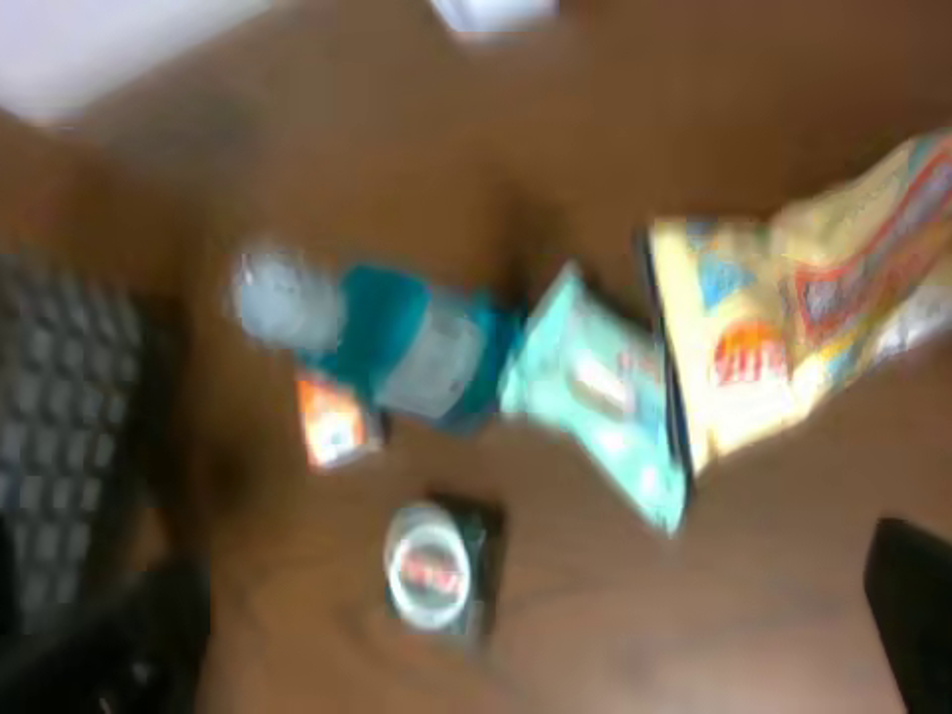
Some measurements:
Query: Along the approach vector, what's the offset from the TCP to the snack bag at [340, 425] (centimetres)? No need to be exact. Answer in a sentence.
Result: The forward distance from the fingertips along the tool axis to the snack bag at [340, 425] is 29 cm.
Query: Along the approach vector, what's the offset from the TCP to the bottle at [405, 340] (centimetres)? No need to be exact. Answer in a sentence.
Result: The forward distance from the fingertips along the tool axis to the bottle at [405, 340] is 21 cm.
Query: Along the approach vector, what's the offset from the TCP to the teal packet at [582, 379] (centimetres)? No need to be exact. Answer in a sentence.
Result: The forward distance from the fingertips along the tool axis to the teal packet at [582, 379] is 23 cm.
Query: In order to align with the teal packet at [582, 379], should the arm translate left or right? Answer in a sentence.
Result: From the hand's current position, the teal packet at [582, 379] is to the right.
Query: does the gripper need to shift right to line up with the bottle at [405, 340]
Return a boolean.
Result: False
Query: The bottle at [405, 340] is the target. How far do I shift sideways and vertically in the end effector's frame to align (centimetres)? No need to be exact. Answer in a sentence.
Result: Aligning the claw with the bottle at [405, 340] in gripper coordinates takes 6 cm left and 5 cm down.
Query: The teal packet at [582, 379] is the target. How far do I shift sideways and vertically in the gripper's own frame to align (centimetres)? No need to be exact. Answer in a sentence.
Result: To line the gripper up with the teal packet at [582, 379] in its own frame, it should move 3 cm right and 8 cm down.
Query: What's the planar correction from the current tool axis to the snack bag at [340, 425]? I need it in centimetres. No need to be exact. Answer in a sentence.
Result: Aligning the claw with the snack bag at [340, 425] in the end effector's frame takes 12 cm left and 14 cm down.
